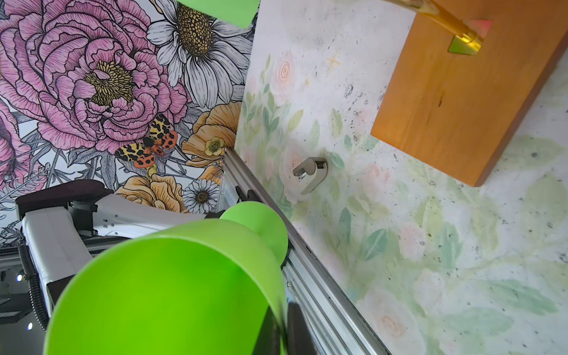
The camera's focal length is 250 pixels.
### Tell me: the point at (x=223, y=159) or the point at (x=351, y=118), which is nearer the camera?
The point at (x=351, y=118).

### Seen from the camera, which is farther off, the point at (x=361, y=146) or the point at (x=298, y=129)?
The point at (x=298, y=129).

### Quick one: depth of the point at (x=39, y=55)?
0.486 m.

